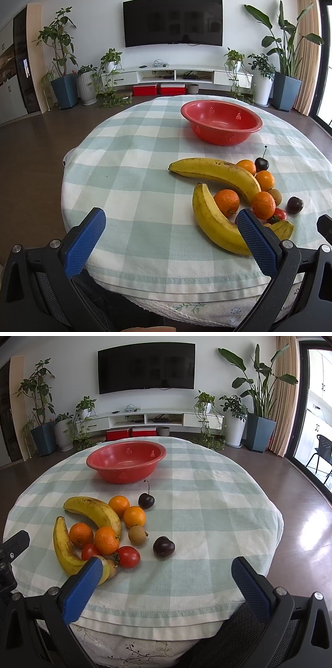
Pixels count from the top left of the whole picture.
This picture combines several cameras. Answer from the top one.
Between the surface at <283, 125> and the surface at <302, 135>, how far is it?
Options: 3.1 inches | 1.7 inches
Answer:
3.1 inches
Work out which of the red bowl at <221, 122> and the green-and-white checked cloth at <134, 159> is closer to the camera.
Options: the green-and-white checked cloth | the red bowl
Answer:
the green-and-white checked cloth
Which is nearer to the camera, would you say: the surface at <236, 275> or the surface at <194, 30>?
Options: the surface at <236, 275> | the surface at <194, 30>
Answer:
the surface at <236, 275>
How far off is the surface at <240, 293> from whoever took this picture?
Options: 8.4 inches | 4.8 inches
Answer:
4.8 inches
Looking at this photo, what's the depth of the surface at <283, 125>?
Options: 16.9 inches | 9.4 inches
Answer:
16.9 inches
